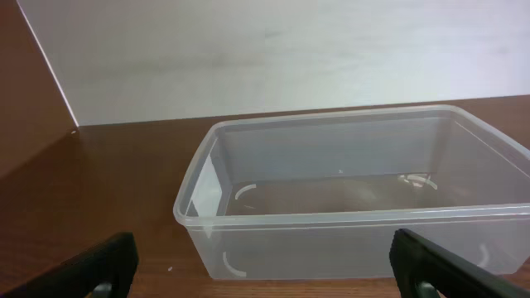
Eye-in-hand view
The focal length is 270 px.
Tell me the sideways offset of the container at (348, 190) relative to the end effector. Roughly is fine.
0.11 metres right, roughly.

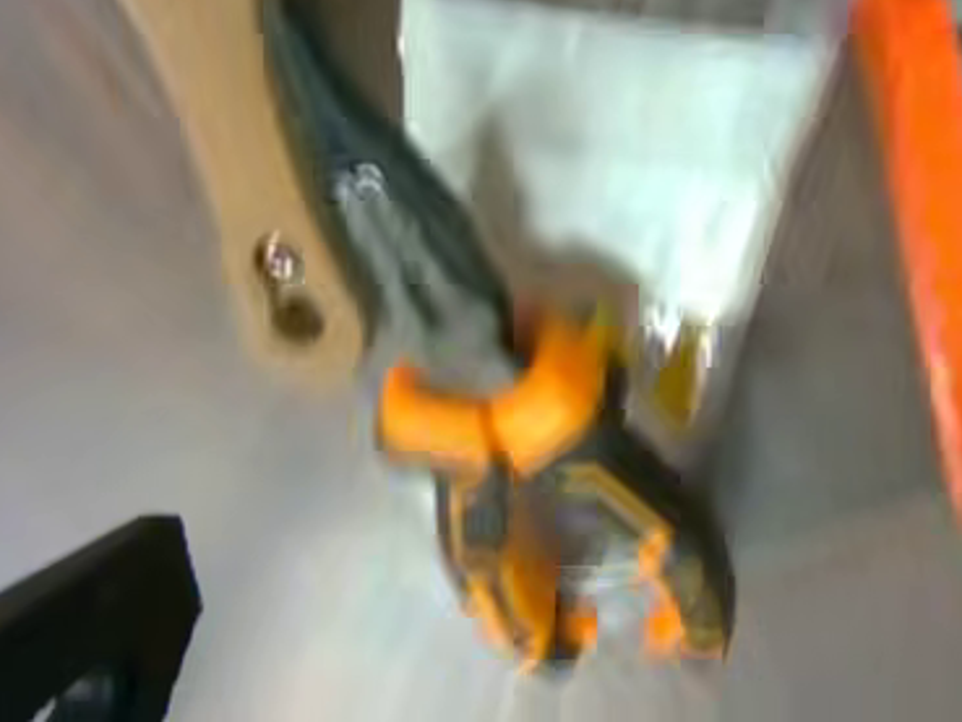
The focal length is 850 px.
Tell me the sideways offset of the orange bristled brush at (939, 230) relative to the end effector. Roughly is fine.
0.06 metres right, roughly.

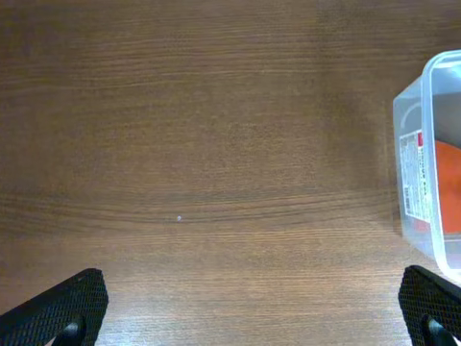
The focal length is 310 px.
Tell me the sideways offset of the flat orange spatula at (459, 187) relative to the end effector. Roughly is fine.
0.22 metres right, roughly.

